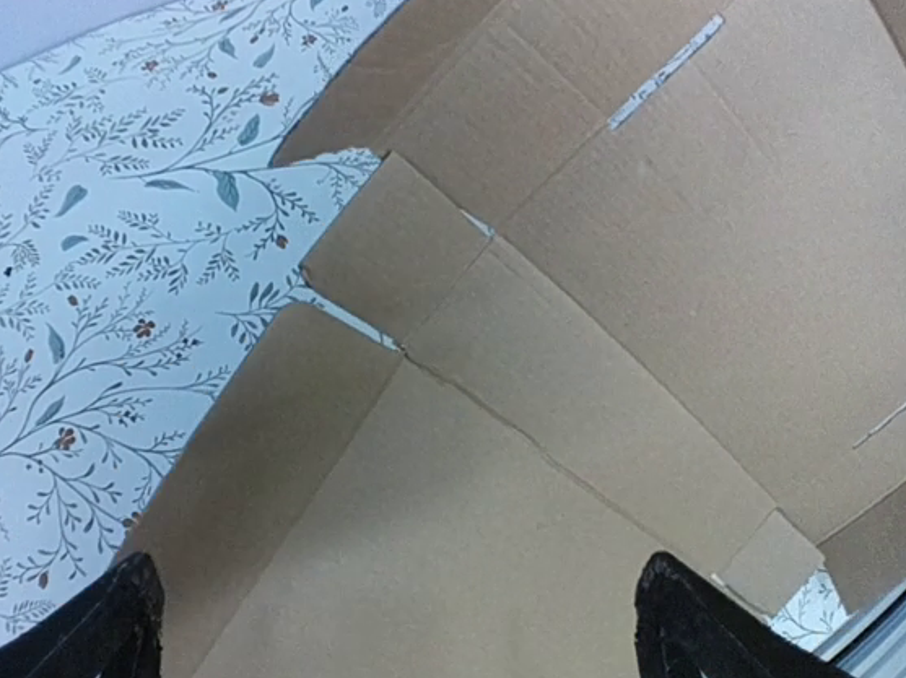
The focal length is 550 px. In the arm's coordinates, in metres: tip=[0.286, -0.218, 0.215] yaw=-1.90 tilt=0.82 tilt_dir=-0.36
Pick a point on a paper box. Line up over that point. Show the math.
Paper box: at (566, 301)
Spot straight below the gripper: (389, 555)
Offset right in the picture ≈ 0.070 m
Offset up in the picture ≈ 0.099 m
Picture right, in the arm's axes = (cos(yaw), sin(yaw)) = (cos(-1.90), sin(-1.90)) = (-0.323, -0.946)
Picture up, in the arm's axes = (-sin(yaw), cos(yaw)) = (0.946, -0.323)
Move = offset right · picture right + offset up · picture up = 0.070 · (-0.323, -0.946) + 0.099 · (0.946, -0.323) = (0.071, -0.098) m
Target = tip + move = (0.286, -0.218) + (0.071, -0.098) = (0.357, -0.316) m
Length of the move = √(0.071² + (-0.098)²) = 0.121 m
Already lined up (within 0.02 m)? 0.121 ≥ 0.02, so no
